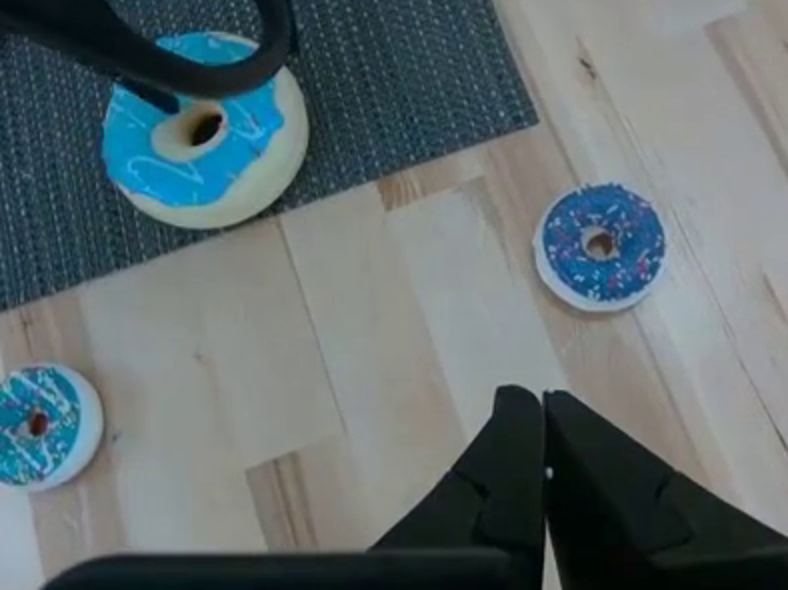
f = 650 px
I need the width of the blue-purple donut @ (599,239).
1.9 in.
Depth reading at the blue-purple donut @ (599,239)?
9.7 in.
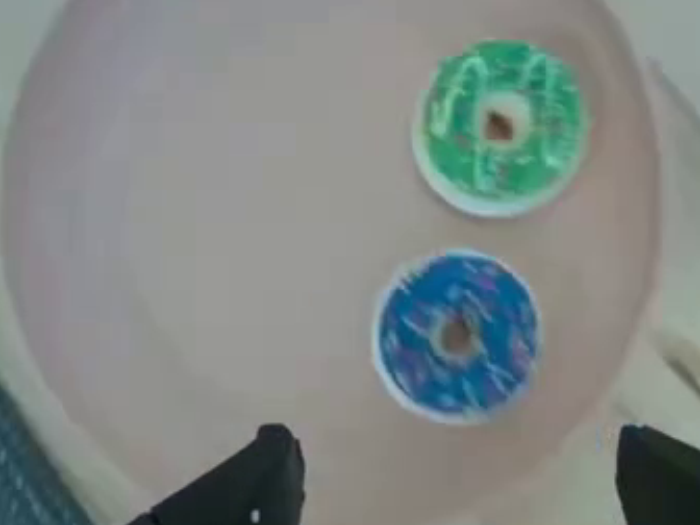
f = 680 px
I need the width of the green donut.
1.9 in.
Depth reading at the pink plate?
8.4 in.
